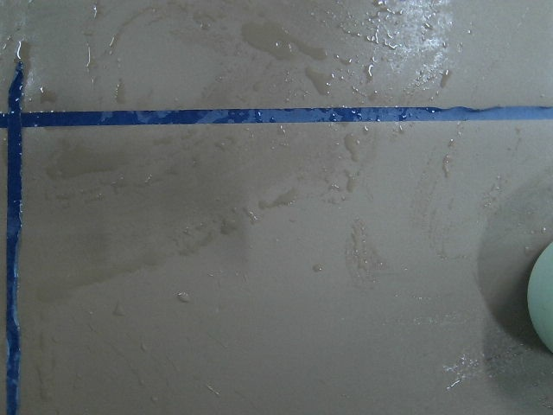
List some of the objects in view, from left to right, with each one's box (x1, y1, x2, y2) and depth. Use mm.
- blue tape: [6, 62, 23, 415], 278 mm
- blue tape: [22, 106, 553, 127], 289 mm

